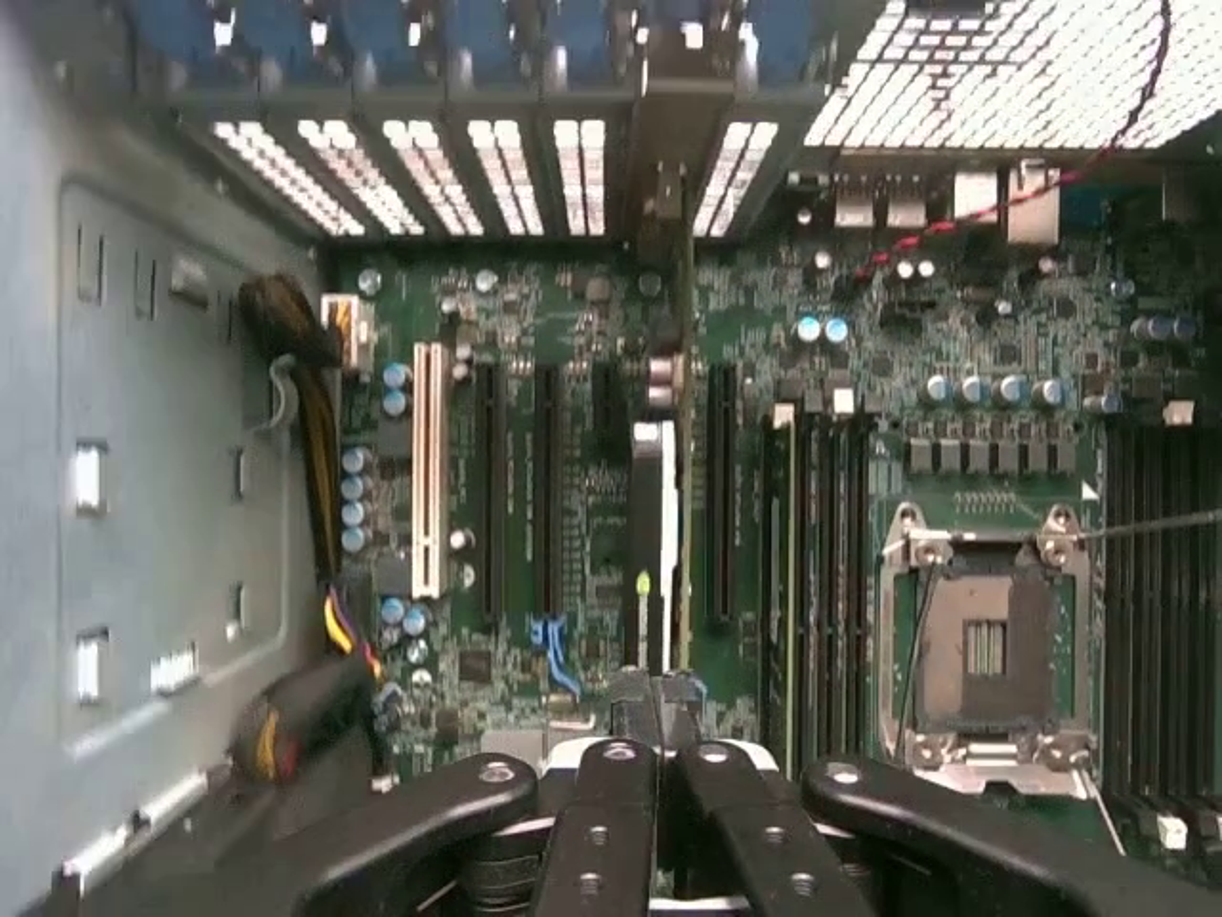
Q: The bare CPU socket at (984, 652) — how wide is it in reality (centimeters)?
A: About 7.8 centimeters.
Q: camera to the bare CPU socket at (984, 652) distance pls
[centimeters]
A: 26.8 centimeters, roughly.
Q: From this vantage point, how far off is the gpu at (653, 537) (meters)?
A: I'd say 0.191 meters.
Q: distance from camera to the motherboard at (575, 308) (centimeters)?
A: Estimated at 27.1 centimeters.
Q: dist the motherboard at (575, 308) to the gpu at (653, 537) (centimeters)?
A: roughly 11.2 centimeters
